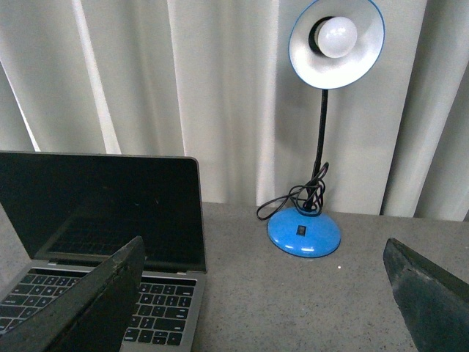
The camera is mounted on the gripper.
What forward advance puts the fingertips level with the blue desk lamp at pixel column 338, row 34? 33.3 centimeters.
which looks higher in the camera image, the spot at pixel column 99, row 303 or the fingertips The fingertips.
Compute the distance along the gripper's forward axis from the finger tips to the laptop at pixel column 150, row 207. 25.9 centimeters.
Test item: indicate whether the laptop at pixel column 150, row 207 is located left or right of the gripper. Left.
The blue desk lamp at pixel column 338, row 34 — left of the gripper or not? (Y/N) N.
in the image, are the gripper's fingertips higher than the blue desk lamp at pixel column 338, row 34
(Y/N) N.
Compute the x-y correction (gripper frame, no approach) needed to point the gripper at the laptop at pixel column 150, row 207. Left 12.7 centimeters, down 16.9 centimeters.
